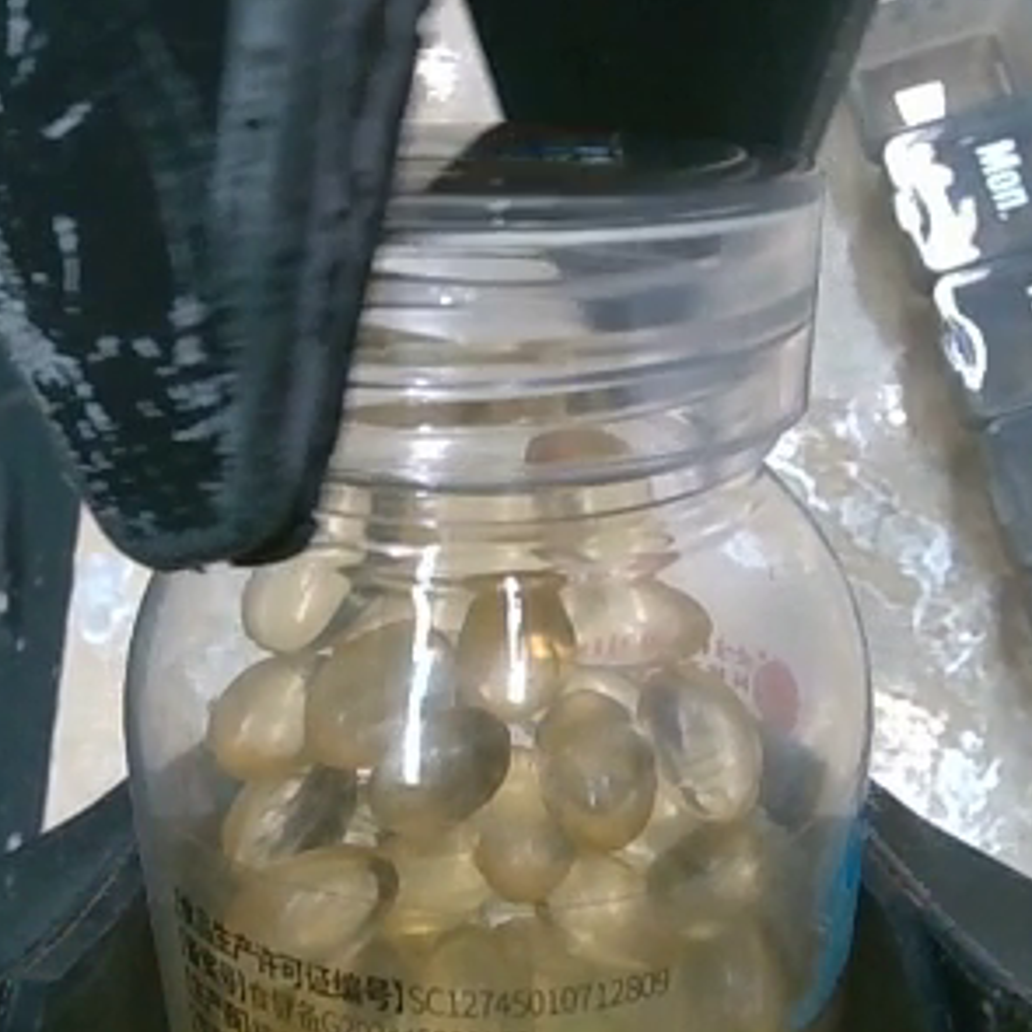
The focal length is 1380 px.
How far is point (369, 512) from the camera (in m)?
0.073
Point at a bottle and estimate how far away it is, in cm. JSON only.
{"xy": [502, 764], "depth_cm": 7.4}
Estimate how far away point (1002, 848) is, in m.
0.257
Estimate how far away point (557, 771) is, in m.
0.074
